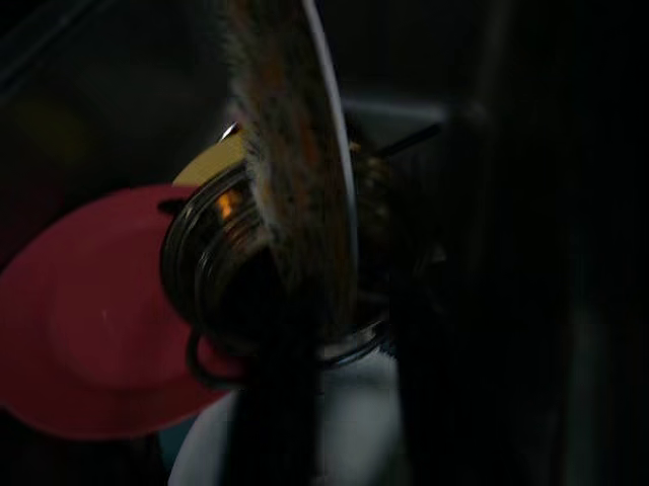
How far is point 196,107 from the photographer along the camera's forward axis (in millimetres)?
409

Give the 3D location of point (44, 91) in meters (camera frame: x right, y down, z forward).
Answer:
(-0.203, -0.106, 0.295)

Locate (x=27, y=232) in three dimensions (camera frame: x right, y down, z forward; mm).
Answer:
(-231, -5, 317)

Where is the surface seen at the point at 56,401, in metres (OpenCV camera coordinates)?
(-0.165, 0.100, 0.250)

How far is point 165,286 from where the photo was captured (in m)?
0.244

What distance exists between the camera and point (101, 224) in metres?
0.329

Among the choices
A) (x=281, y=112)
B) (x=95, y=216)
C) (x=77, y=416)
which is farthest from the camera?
(x=95, y=216)

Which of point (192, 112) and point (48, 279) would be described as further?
point (192, 112)

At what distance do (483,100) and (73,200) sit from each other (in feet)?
1.234

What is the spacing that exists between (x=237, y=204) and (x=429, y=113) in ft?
0.743

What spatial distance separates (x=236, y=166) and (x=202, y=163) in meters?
0.116

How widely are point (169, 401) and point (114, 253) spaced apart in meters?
0.135

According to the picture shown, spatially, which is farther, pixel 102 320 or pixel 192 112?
pixel 192 112

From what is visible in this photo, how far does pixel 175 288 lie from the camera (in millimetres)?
247

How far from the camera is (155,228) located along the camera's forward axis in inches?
13.23

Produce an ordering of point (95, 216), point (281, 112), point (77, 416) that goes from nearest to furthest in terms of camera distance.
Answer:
point (281, 112)
point (77, 416)
point (95, 216)

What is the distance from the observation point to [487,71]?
1.210 feet

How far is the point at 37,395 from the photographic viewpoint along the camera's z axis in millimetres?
250

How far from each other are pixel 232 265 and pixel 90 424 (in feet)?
0.408

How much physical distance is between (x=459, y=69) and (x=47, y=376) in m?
0.405

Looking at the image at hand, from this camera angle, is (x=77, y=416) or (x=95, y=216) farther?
(x=95, y=216)

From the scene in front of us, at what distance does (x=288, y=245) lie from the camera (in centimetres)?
23.0

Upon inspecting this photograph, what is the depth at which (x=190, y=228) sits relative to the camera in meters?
0.271
